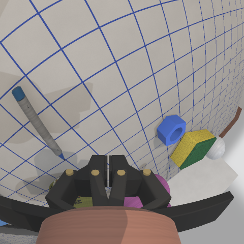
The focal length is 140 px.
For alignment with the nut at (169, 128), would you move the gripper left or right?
Right
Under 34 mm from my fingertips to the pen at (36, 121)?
No
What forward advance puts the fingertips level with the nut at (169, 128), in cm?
7.6 cm
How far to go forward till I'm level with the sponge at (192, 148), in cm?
10.5 cm
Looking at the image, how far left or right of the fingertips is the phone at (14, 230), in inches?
8.7 in to the left
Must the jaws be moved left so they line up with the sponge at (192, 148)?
No
